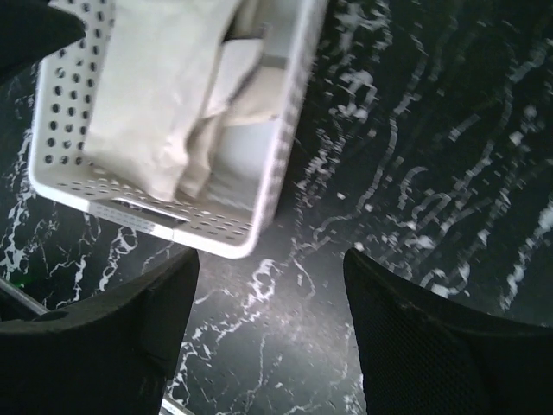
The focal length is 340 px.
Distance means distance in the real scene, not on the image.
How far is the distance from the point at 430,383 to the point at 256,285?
27.8cm

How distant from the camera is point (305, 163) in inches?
12.30

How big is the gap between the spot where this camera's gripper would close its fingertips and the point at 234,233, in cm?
12.8

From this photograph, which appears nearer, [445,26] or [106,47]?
[445,26]

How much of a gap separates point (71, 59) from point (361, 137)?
0.852 feet

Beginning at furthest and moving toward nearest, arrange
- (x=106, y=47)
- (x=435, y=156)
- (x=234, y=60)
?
(x=106, y=47)
(x=435, y=156)
(x=234, y=60)

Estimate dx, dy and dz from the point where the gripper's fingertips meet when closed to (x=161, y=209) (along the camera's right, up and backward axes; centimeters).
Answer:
(-9.5, 2.1, -13.7)

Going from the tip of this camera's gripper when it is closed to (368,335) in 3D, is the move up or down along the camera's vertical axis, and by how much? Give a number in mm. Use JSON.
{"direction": "down", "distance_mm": 21}

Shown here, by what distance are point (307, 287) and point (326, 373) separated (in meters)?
0.087

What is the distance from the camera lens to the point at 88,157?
0.323 metres

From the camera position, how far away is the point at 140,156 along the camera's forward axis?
1.001 feet

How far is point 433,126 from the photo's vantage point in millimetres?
283

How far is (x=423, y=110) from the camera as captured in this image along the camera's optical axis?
284mm

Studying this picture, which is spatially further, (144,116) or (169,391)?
(144,116)

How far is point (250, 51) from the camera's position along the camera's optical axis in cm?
25.5

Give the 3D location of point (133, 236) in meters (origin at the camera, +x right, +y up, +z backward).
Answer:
(-0.156, -0.027, -0.366)

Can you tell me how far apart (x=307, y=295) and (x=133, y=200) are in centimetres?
18.2

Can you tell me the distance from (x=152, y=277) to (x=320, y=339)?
0.259 metres

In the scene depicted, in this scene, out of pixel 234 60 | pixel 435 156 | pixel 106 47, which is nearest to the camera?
pixel 234 60

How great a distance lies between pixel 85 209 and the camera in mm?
276

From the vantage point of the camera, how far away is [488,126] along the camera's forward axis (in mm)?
274

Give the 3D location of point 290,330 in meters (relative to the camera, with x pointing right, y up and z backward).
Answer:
(0.013, -0.118, -0.334)

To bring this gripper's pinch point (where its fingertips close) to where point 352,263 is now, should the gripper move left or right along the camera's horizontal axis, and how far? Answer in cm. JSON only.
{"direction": "right", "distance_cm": 3.2}

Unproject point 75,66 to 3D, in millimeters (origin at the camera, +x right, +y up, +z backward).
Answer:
(-176, 127, -293)

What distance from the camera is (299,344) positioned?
0.333 m

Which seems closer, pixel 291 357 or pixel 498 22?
pixel 498 22

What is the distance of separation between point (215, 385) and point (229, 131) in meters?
0.266
